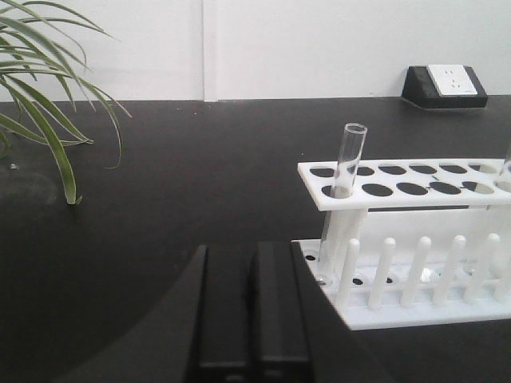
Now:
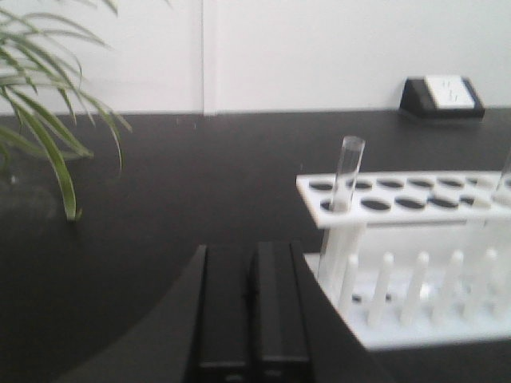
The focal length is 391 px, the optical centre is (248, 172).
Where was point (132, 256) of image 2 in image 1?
[132, 241]
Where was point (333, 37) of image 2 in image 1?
[335, 23]
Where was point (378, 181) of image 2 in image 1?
[380, 167]
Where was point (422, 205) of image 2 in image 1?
[424, 191]
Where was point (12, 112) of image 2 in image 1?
[11, 99]
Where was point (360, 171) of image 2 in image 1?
[362, 158]
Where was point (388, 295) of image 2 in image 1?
[389, 278]
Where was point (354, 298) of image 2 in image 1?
[355, 280]
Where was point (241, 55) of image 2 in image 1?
[242, 42]
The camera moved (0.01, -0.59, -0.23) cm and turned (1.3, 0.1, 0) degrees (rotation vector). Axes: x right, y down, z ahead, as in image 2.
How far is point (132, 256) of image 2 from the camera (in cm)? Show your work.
Match in image 1: (132, 241)
Lens distortion: small
With the camera's turn undone = (132, 241) rotated by (-1.3, -0.1, 0) degrees = (131, 250)
Disparity in y = 250 - 256 = -6 px, too small to triangulate
Estimated depth ~ 38.1 cm
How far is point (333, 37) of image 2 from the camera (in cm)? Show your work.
Match in image 1: (335, 23)
Lens distortion: small
With the camera's turn undone = (335, 23) rotated by (-1.3, -0.1, 0) degrees = (334, 33)
Disparity in y = 33 - 37 = -4 px, too small to triangulate
Estimated depth ~ 79.2 cm
